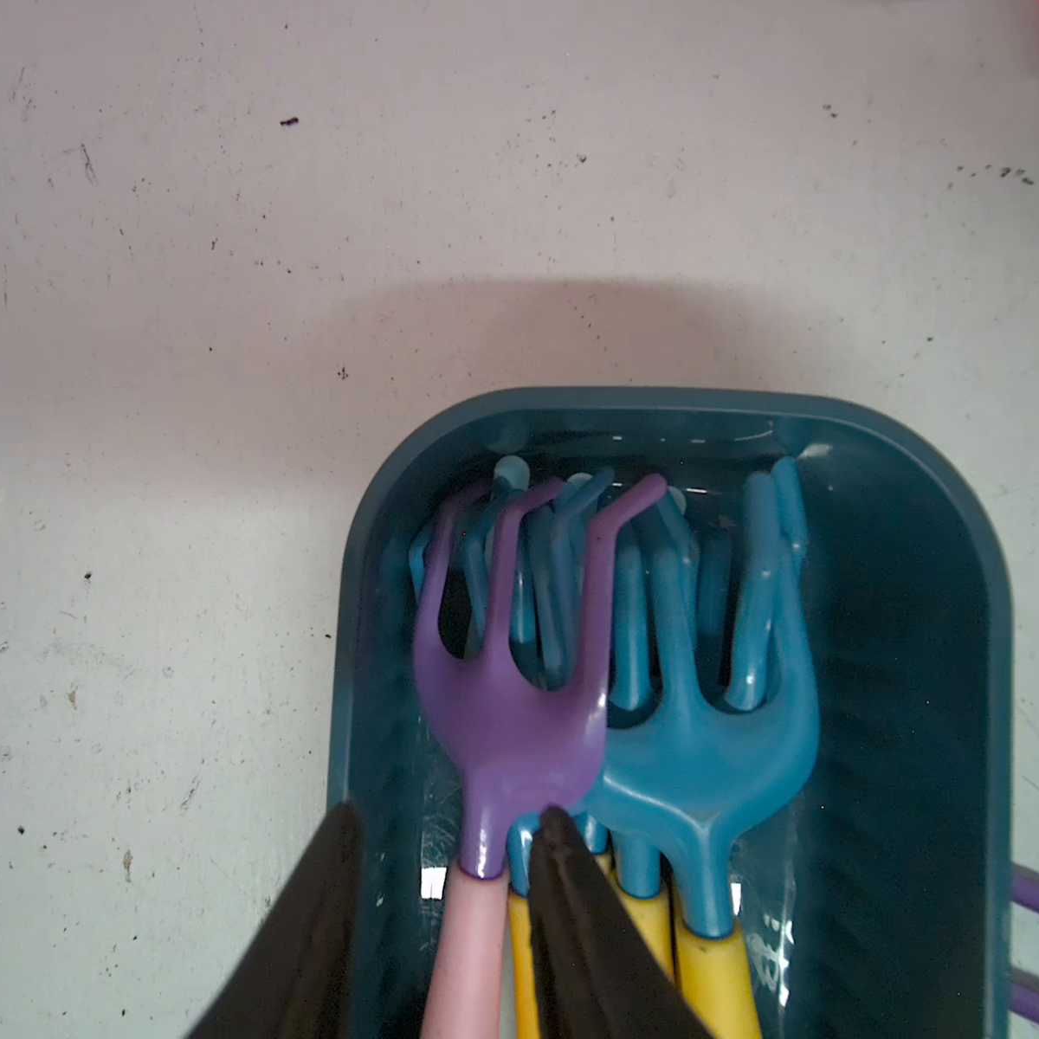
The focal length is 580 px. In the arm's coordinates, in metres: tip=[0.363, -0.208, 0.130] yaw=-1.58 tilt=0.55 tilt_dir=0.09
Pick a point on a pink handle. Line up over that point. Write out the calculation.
Pink handle: at (464, 997)
Where the gripper would land: (456, 719)
Gap right in the image ~ 0.002 m
Gap up in the image ~ -0.072 m
Image right, in the arm's axes = (cos(yaw), sin(yaw)) = (cos(-1.58), sin(-1.58)) = (-0.009, -1.000)
Image up, in the arm's axes = (-sin(yaw), cos(yaw)) = (1.000, -0.009)
Move = gap right * image right + gap up * image up = 0.002 * (-0.009, -1.000) + (-0.072) * (1.000, -0.009) = (-0.072, -0.001) m
Goal = tip + move = (0.363, -0.208) + (-0.072, -0.001) = (0.291, -0.209) m
Distance to move = sqrt((-0.072)**2 + (-0.001)**2) = 0.072 m
Lined up before moving (within 0.02 m)? 0.072 >= 0.02, so no
